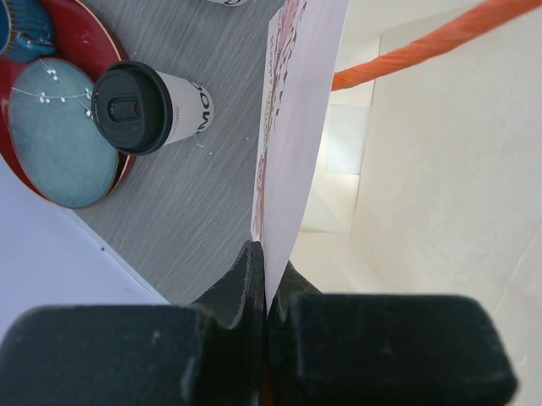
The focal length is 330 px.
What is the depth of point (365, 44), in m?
0.327
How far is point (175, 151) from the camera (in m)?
0.443
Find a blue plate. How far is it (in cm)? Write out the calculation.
Pixel: (66, 158)
Opposite edges: (34, 63), (85, 205)
Size in the image = √((85 - 34)² + (205 - 63)²) = 151 px
Real size ≈ 20.6 cm
Depth = focal length × real size / size in the image = 330 × 20.6 / 151 = 45.0 cm
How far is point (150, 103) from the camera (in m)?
0.296
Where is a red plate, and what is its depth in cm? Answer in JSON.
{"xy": [85, 42], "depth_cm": 44.2}
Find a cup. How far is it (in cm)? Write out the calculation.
Pixel: (147, 109)
Opposite edges: (134, 154), (164, 74)
Size in the image = √((164 - 134)² + (154 - 74)²) = 85 px
Real size ≈ 8.2 cm
Depth = focal length × real size / size in the image = 330 × 8.2 / 85 = 31.8 cm
